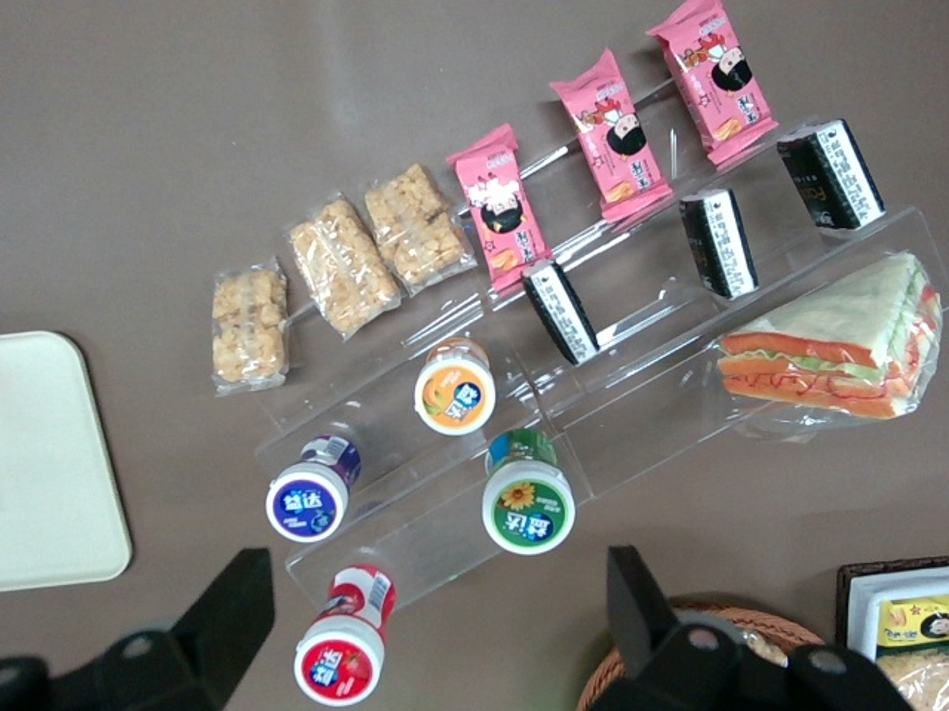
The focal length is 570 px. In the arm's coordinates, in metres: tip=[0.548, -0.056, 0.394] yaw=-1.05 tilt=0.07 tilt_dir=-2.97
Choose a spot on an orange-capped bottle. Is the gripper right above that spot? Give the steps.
Orange-capped bottle: at (455, 394)
Where the gripper would land: (475, 369)
Offset right in the picture ≈ -0.014 m
Offset up in the picture ≈ -0.017 m
Picture right, in the arm's axes = (cos(yaw), sin(yaw)) = (cos(-1.05), sin(-1.05)) = (0.498, -0.867)
Picture up, in the arm's axes = (-sin(yaw), cos(yaw)) = (0.867, 0.498)
Move = offset right * picture right + offset up * picture up = -0.014 * (0.498, -0.867) + (-0.017) * (0.867, 0.498) = (-0.022, 0.004) m
Target = tip + move = (0.548, -0.056) + (-0.022, 0.004) = (0.526, -0.052) m
Length of the move = sqrt((-0.022)^2 + 0.004^2) = 0.022 m
Lined up (within 0.02 m)? 0.022 >= 0.02, so no
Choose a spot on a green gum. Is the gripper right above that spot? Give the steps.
Green gum: at (530, 505)
Where the gripper would land: (475, 369)
Offset right in the picture ≈ 0.032 m
Offset up in the picture ≈ -0.069 m
Picture right, in the arm's axes = (cos(yaw), sin(yaw)) = (cos(-1.05), sin(-1.05)) = (0.498, -0.867)
Picture up, in the arm's axes = (-sin(yaw), cos(yaw)) = (0.867, 0.498)
Move = offset right * picture right + offset up * picture up = 0.032 * (0.498, -0.867) + (-0.069) * (0.867, 0.498) = (-0.044, -0.062) m
Target = tip + move = (0.548, -0.056) + (-0.044, -0.062) = (0.504, -0.118) m
Length of the move = sqrt((-0.044)^2 + (-0.062)^2) = 0.076 m
Lined up (within 0.02 m)? 0.076 >= 0.02, so no
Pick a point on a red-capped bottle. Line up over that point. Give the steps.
Red-capped bottle: at (343, 652)
Where the gripper would land: (475, 369)
Offset right in the picture ≈ -0.086 m
Offset up in the picture ≈ -0.168 m
Picture right, in the arm's axes = (cos(yaw), sin(yaw)) = (cos(-1.05), sin(-1.05)) = (0.498, -0.867)
Picture up, in the arm's axes = (-sin(yaw), cos(yaw)) = (0.867, 0.498)
Move = offset right * picture right + offset up * picture up = -0.086 * (0.498, -0.867) + (-0.168) * (0.867, 0.498) = (-0.188, -0.009) m
Target = tip + move = (0.548, -0.056) + (-0.188, -0.009) = (0.360, -0.065) m
Length of the move = sqrt((-0.188)^2 + (-0.009)^2) = 0.188 m
Lined up already (within 0.02 m)? 0.188 >= 0.02, so no
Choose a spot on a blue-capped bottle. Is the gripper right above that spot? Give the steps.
Blue-capped bottle: at (309, 499)
Where the gripper would land: (475, 369)
Offset right in the picture ≈ -0.120 m
Offset up in the picture ≈ -0.091 m
Picture right, in the arm's axes = (cos(yaw), sin(yaw)) = (cos(-1.05), sin(-1.05)) = (0.498, -0.867)
Picture up, in the arm's axes = (-sin(yaw), cos(yaw)) = (0.867, 0.498)
Move = offset right * picture right + offset up * picture up = -0.120 * (0.498, -0.867) + (-0.091) * (0.867, 0.498) = (-0.139, 0.059) m
Target = tip + move = (0.548, -0.056) + (-0.139, 0.059) = (0.409, 0.003) m
Length of the move = sqrt((-0.139)^2 + 0.059^2) = 0.151 m
Lined up (within 0.02 m)? 0.151 >= 0.02, so no
